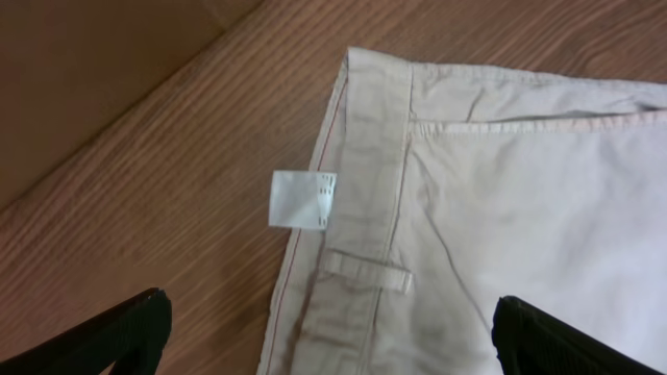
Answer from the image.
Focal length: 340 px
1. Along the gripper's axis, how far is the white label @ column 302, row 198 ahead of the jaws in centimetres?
About 12.9 centimeters, forward only.
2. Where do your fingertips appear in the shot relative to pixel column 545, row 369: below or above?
In the shot, the fingertips are above pixel column 545, row 369.
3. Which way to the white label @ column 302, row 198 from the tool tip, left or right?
Left!
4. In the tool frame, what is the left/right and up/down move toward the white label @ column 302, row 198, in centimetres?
Move the gripper 2.1 centimeters to the left and 3.3 centimeters down.
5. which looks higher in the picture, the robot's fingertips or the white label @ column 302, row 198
The white label @ column 302, row 198 is higher in the picture.
